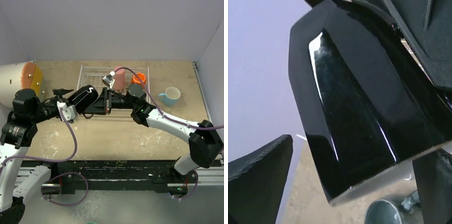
Comparing the surface at x=264, y=98 and the grey-teal mug at x=390, y=223, the smaller distance from the camera belongs to the grey-teal mug at x=390, y=223.
The grey-teal mug at x=390, y=223 lies at a distance from the surface at x=406, y=1 of about 433 mm.
From the camera's viewpoint, the closer of the surface at x=406, y=1 and the surface at x=246, y=44 is the surface at x=406, y=1.
The distance separating the surface at x=296, y=1 and the surface at x=246, y=44 is roughly 198 mm.
Seen from the camera, the surface at x=296, y=1 lies at a depth of 711 mm.
The depth at the surface at x=250, y=74 is 660 mm.
